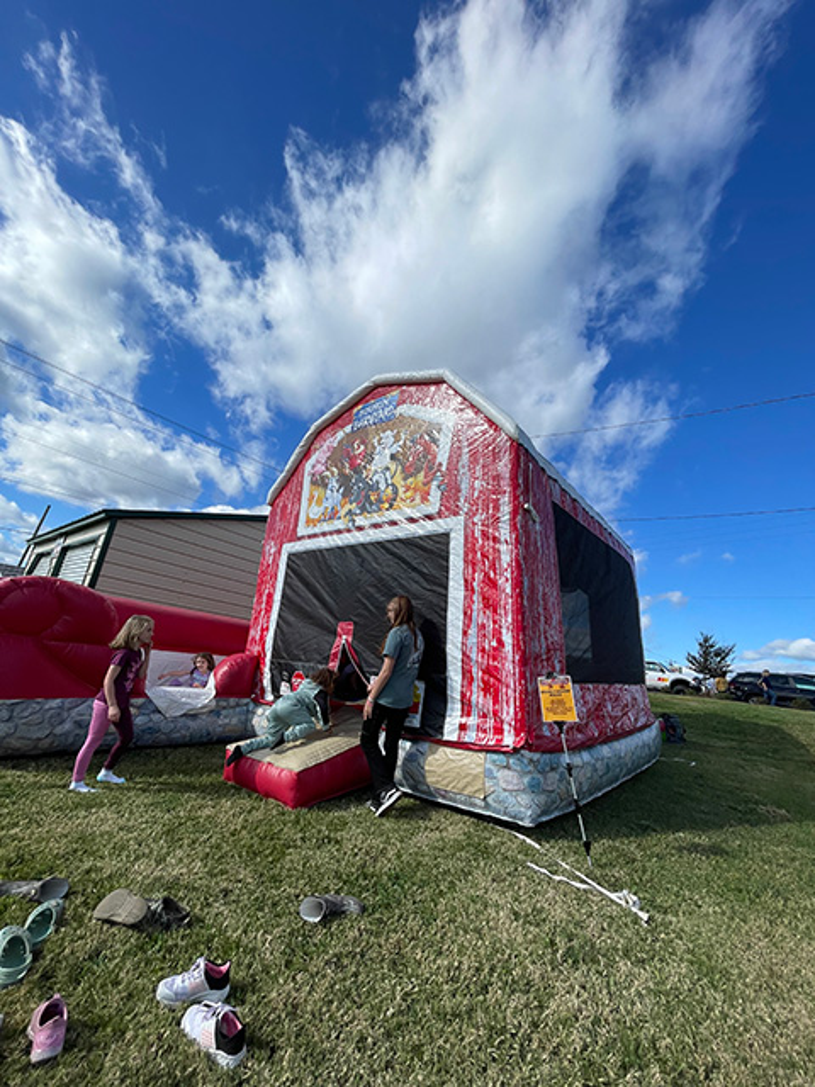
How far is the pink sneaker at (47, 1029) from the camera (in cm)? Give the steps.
Edges: (52, 996), (44, 1063)
Physical size across the view ~ 22.6 cm
Size in the image = sqrt((52 - 44)**2 + (1063 - 996)**2) = 67 px
Focal length ~ 450 px
Depth = focal length * physical size / size in the image = 450 * 22.6 / 67 = 151.8 cm
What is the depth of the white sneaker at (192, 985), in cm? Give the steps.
Edges: (156, 987), (230, 978)
Physical size across the view ~ 28.9 cm
Size in the image = sqrt((230 - 156)**2 + (987 - 978)**2) = 75 px
Depth = focal length * physical size / size in the image = 450 * 28.9 / 75 = 173.4 cm
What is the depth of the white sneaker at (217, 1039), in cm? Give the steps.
Edges: (187, 1008), (244, 1057)
Physical size across the view ~ 25.9 cm
Size in the image = sqrt((244 - 187)**2 + (1057 - 1008)**2) = 75 px
Depth = focal length * physical size / size in the image = 450 * 25.9 / 75 = 155.4 cm
